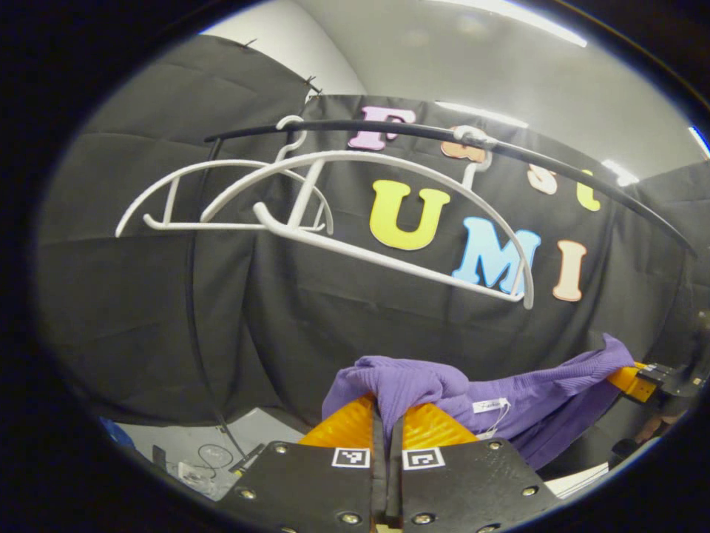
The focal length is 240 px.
Say how far the black rail at 536,159 is from pixel 337,312. [metres] Format: JSON Answer: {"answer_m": 0.966}
Say how far pixel 413,126 is from pixel 224,237. [metres] Format: JSON Answer: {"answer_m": 0.947}
Say how far pixel 381,316 is from pixel 191,326. [metres] Format: JSON Answer: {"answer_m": 0.752}
Say how far pixel 549,260 is from pixel 255,360. [metres] Format: JSON Answer: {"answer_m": 1.577}
How far back from the lens is the black rail at 536,159? [metres] Format: JSON Answer: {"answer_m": 0.191}
Which is more close to camera, pixel 337,312 or pixel 413,126? Format: JSON Answer: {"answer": "pixel 413,126"}
farther from camera: pixel 255,360 than pixel 191,326? Format: JSON Answer: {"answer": true}
depth from camera for pixel 381,316
[metres] Format: JSON Answer: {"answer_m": 0.993}
